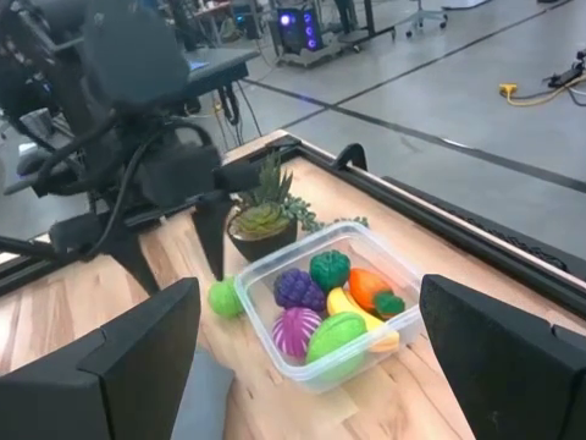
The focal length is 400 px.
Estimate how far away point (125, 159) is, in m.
0.317
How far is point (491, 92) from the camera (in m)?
2.824
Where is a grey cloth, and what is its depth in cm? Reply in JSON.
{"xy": [200, 421], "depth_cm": 36.1}
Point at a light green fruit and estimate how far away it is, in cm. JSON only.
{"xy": [221, 295], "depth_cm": 49.0}
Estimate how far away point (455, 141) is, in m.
2.400
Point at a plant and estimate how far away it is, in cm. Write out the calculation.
Position in the image: (263, 220)
Edge pixels: (233, 230), (283, 214)
Size in pixels = √((283 - 233)² + (230 - 214)²) = 52 px
True size ≈ 7.3 cm
Distance from the camera = focal length · true size / size in pixels = 400 · 7.3 / 52 = 56.2 cm
